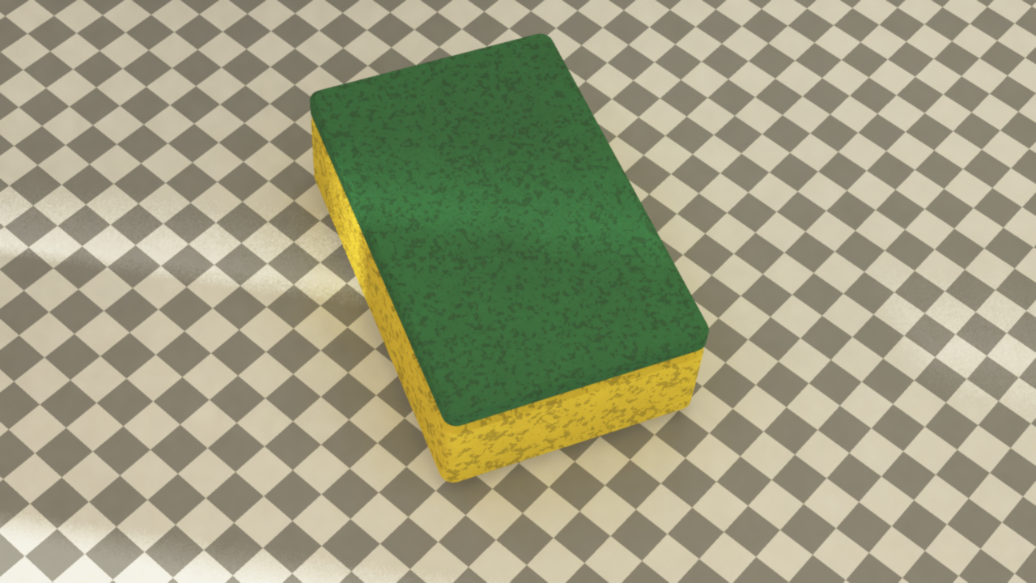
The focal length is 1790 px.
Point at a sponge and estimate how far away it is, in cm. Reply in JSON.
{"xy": [503, 255], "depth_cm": 36.1}
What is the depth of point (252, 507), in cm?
35.8
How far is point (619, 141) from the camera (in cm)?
41.8
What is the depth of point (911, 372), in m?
0.39
